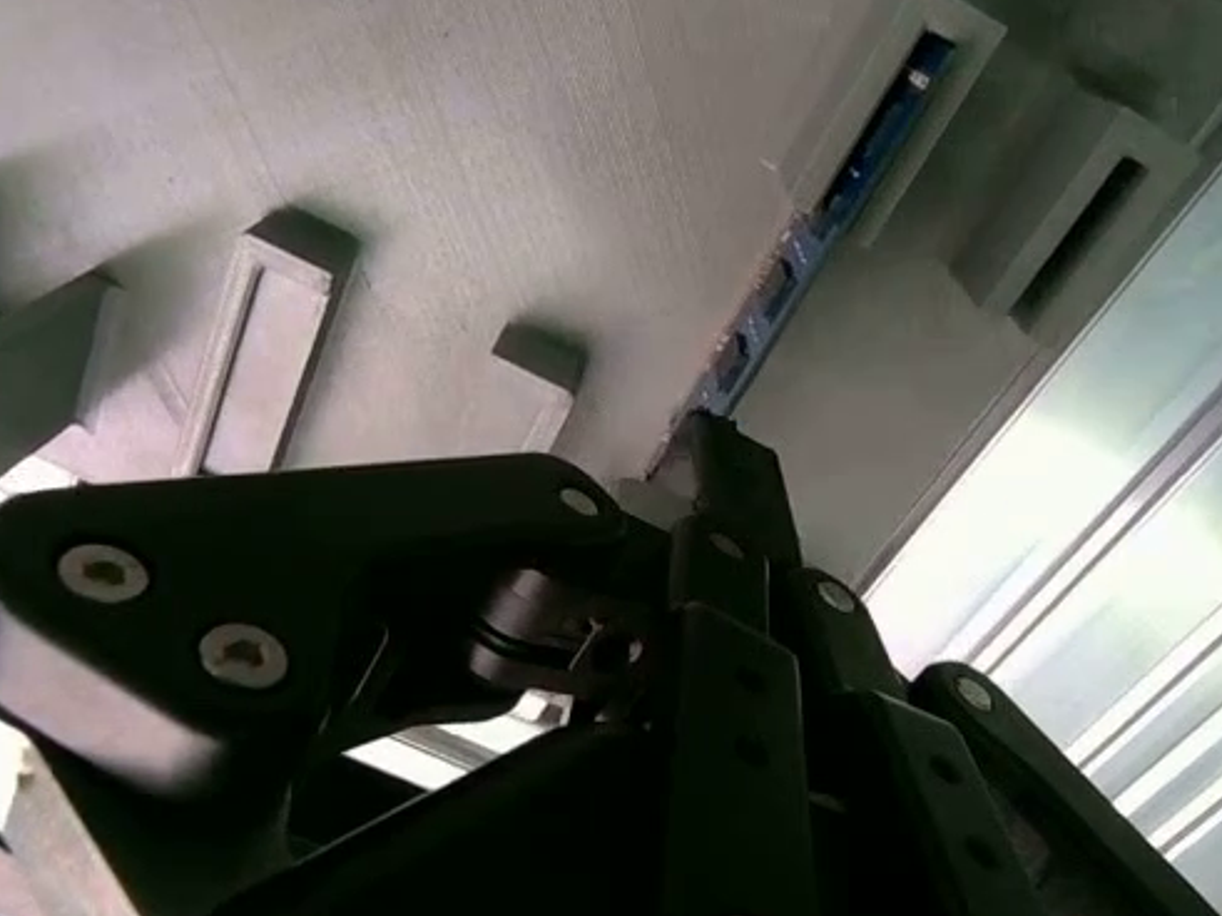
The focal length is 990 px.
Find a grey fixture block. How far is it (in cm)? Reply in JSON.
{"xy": [292, 262], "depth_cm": 17.1}
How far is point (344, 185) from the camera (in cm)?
17.5
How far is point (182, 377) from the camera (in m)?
0.20
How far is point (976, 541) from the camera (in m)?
0.21
